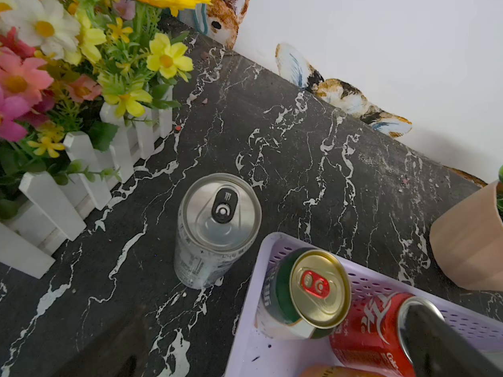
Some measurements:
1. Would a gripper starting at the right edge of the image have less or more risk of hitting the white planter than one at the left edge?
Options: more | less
less
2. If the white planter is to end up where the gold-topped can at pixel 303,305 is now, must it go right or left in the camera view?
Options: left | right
right
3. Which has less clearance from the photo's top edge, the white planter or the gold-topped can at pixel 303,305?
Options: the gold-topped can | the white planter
the white planter
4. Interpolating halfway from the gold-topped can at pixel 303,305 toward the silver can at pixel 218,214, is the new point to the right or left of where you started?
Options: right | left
left
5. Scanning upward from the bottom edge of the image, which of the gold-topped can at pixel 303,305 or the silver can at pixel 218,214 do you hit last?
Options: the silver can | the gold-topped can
the silver can
